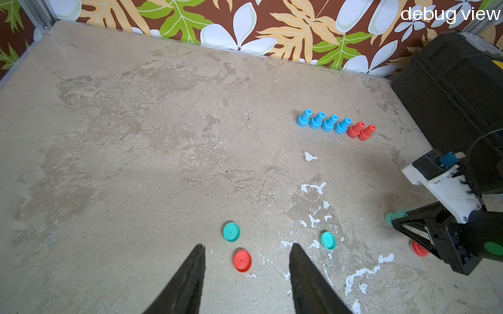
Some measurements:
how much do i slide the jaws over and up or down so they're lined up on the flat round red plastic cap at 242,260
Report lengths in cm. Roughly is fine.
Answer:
1 cm to the left, then 16 cm down
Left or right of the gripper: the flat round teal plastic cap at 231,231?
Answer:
Left
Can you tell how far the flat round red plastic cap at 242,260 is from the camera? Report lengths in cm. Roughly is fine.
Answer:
26 cm
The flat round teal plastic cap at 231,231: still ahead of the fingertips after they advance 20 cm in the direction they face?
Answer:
No
